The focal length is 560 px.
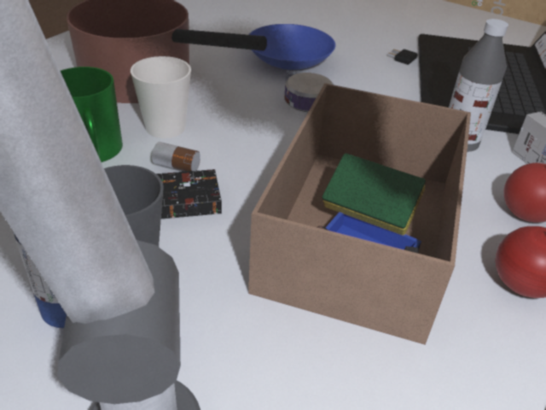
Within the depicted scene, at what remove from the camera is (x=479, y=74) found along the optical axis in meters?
0.80

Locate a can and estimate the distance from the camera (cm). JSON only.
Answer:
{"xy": [304, 90], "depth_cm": 93.9}

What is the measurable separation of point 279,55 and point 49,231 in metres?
0.89

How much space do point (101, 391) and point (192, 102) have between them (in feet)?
2.17

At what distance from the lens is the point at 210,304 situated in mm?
621

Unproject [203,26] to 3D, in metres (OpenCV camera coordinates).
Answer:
(-0.150, -0.386, 1.208)

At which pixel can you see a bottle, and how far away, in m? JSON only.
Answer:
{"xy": [481, 79], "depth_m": 0.806}

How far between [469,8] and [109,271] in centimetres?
131.3

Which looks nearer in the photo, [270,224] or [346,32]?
[270,224]

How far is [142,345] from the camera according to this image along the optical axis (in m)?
0.34

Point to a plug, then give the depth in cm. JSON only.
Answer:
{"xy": [403, 55], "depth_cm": 111.3}

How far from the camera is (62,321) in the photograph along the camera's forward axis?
1.902ft

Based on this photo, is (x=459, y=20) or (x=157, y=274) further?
(x=459, y=20)

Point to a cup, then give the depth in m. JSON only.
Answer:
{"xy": [162, 97], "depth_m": 0.813}

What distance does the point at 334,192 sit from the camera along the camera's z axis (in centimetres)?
69.6

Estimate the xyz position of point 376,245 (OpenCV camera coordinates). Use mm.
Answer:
(99, 39, 533)

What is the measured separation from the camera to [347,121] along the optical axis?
31.55 inches

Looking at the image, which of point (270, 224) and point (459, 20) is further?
point (459, 20)

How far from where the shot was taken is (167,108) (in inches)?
32.65

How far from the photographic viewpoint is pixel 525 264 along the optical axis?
0.61 metres

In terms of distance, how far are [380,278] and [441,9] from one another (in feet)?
3.34
